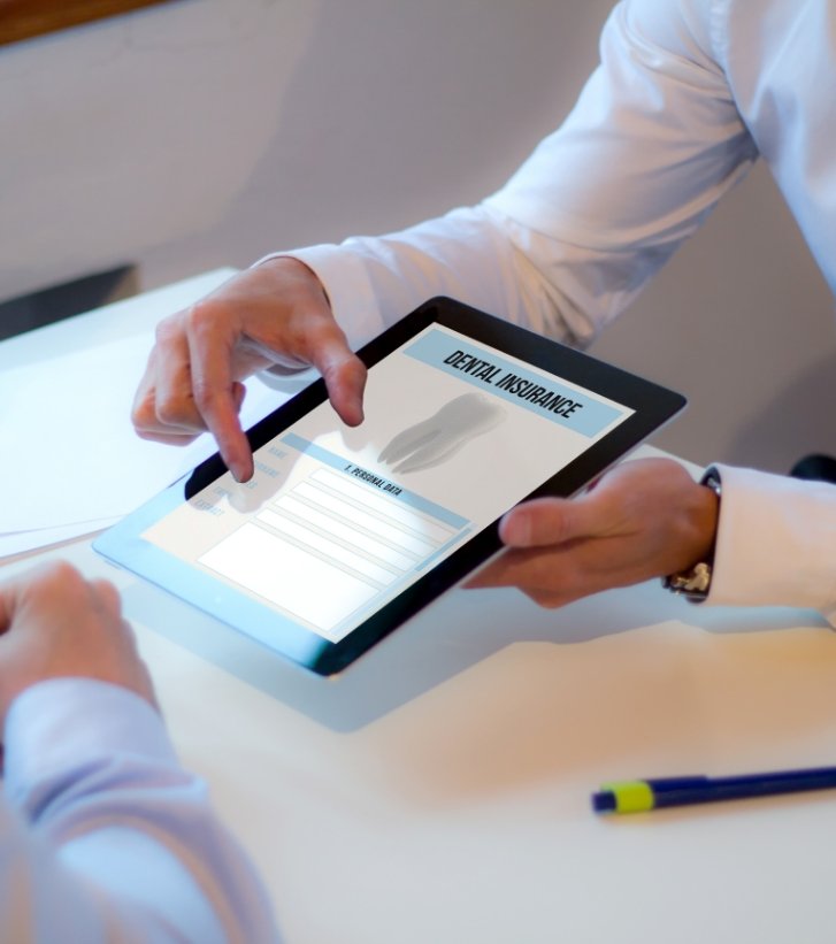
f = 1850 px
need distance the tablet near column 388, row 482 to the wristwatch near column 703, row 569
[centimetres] 18.0 cm.
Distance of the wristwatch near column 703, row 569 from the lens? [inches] 39.6 in.
